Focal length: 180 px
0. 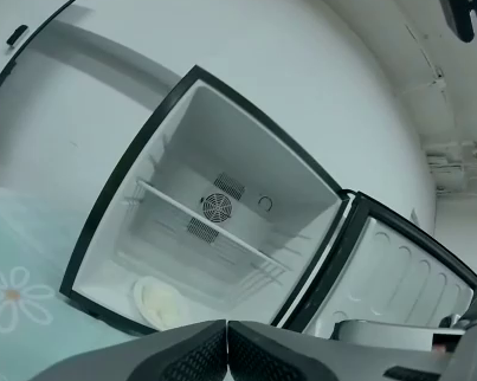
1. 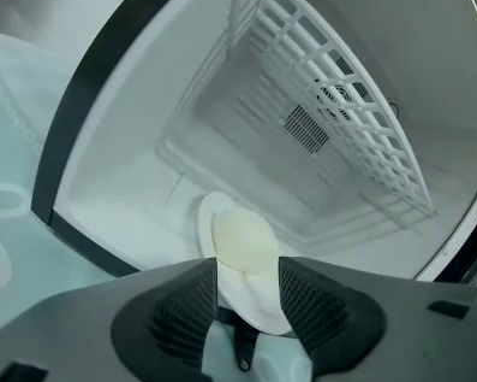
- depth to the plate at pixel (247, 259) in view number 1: 17.0 centimetres
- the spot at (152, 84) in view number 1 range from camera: 9.6 centimetres
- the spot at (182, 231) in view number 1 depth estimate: 16.5 centimetres
